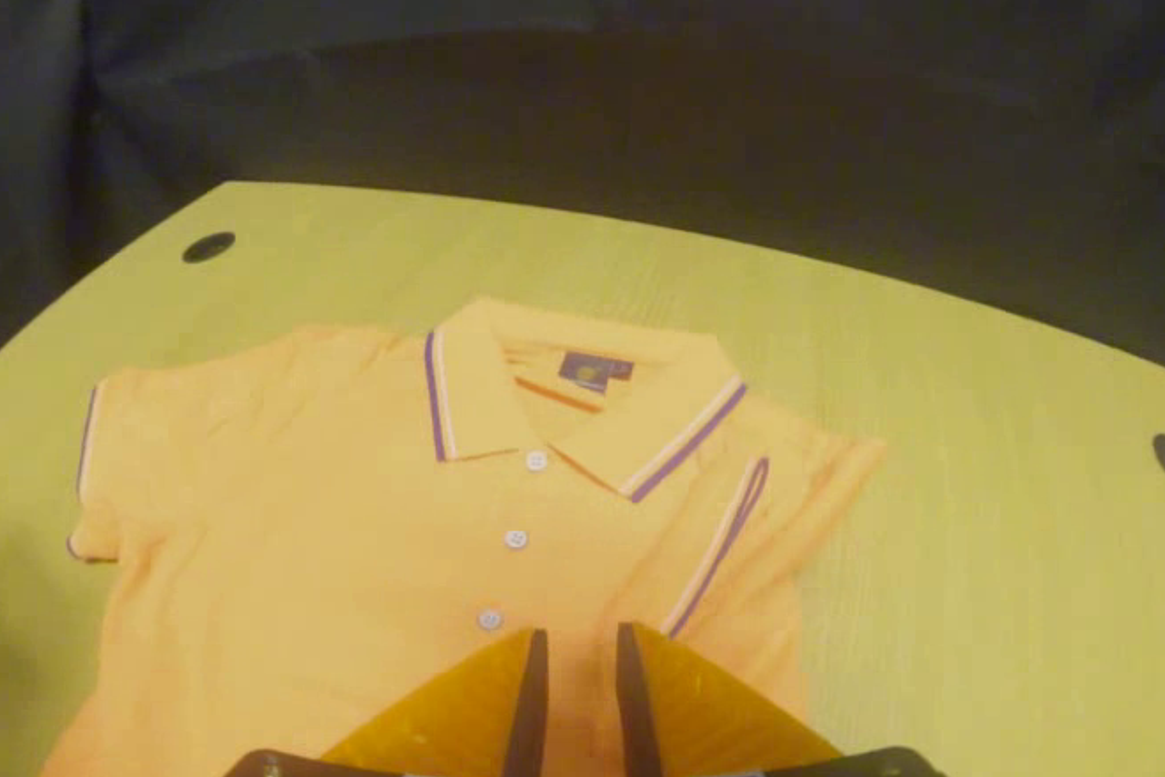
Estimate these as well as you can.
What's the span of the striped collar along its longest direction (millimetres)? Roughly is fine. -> 159
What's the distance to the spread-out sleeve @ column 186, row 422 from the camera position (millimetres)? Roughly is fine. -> 259
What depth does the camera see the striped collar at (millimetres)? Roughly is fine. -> 327
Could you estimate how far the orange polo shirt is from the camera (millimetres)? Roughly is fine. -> 244
